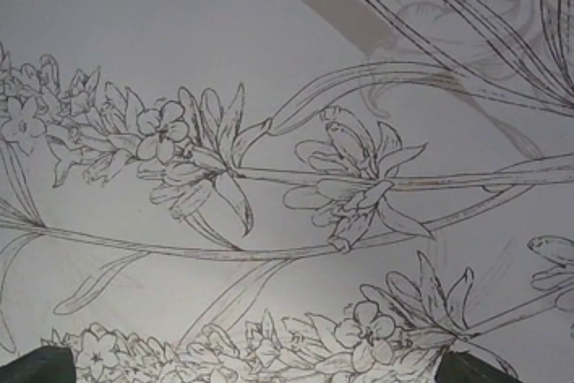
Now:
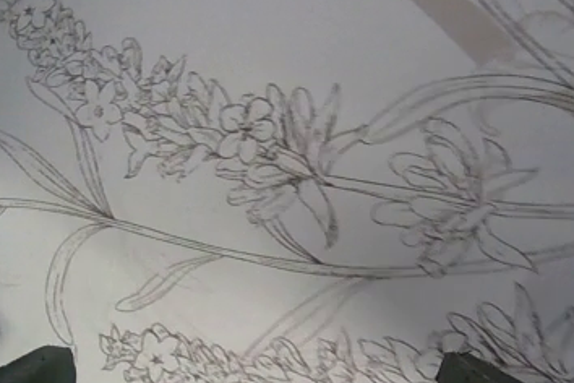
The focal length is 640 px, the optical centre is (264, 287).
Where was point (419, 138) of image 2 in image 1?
[319, 126]
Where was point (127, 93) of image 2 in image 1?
[48, 107]
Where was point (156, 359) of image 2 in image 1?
[96, 357]
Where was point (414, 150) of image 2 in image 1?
[316, 137]
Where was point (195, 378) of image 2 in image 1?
[134, 371]
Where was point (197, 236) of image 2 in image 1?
[124, 236]
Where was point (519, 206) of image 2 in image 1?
[413, 181]
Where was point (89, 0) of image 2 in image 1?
[5, 22]
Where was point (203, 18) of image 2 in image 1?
[113, 31]
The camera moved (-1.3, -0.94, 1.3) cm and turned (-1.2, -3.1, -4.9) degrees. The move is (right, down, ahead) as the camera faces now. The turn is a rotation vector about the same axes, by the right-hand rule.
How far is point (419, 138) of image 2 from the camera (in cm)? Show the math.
Same point in image 1: (319, 126)
Lens distortion: small
Without the rotation = (319, 126) rotated by (1.2, 3.1, 4.9) degrees = (369, 117)
Shift in x = 369 - 419 = -50 px
Pixels from centre = 369 - 264 = 105 px
Depth = (focal length * move right - pixels from centre * move ahead) / shift = (640 * (-1.3) - 105 * 1.3) / (-50) = (-832 - 136.5) / (-50) = -968.5 / (-50) = 19.4 cm
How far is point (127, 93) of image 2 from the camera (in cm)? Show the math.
Same point in image 1: (48, 107)
Lens distortion: small
Without the rotation = (48, 107) rotated by (1.2, 3.1, 4.9) degrees = (101, 79)
Shift in x = 101 - 127 = -26 px
Pixels from centre = 101 - 264 = -163 px
Depth = (focal length * move right - pixels from centre * move ahead) / shift = (640 * (-1.3) - (-163) * 1.3) / (-26) = (-832 - (-211.9)) / (-26) = -620.1 / (-26) = 23.9 cm
